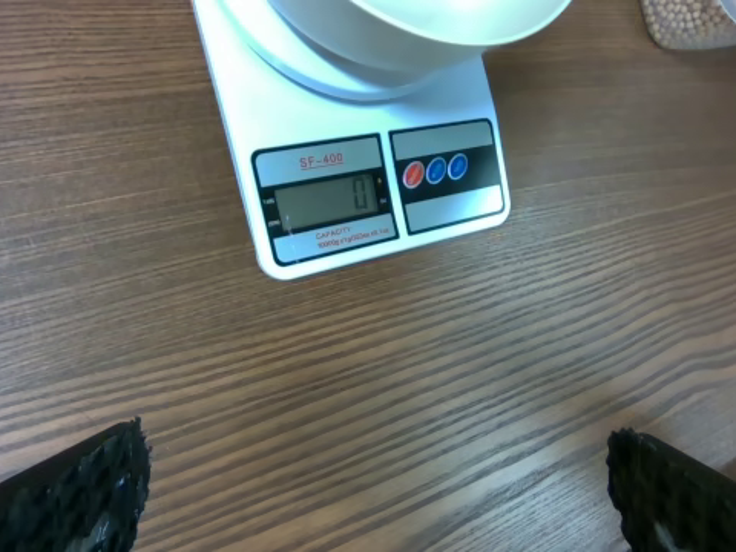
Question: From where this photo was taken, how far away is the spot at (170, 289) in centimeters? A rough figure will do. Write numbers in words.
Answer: Twenty-three centimetres

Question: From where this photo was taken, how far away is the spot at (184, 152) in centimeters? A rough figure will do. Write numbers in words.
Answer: Twenty-four centimetres

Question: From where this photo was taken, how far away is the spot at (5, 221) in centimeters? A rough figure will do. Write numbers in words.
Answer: Twenty-one centimetres

